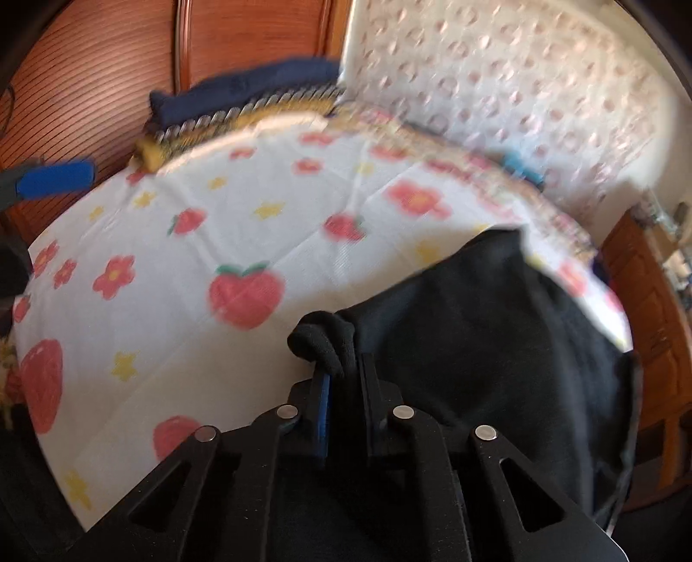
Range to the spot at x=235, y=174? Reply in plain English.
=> The z-distance from the camera to the spot at x=235, y=174 is 30.7 cm.
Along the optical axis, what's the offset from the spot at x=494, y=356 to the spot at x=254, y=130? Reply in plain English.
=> Behind the spot at x=494, y=356, at a greater camera distance, sits the spot at x=254, y=130, by 15.3 cm.
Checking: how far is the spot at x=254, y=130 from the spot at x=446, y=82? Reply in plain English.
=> The estimated distance from the spot at x=446, y=82 to the spot at x=254, y=130 is 172.6 cm.
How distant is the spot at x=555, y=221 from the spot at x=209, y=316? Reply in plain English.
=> The actual distance between the spot at x=209, y=316 and the spot at x=555, y=221 is close to 129.9 cm.
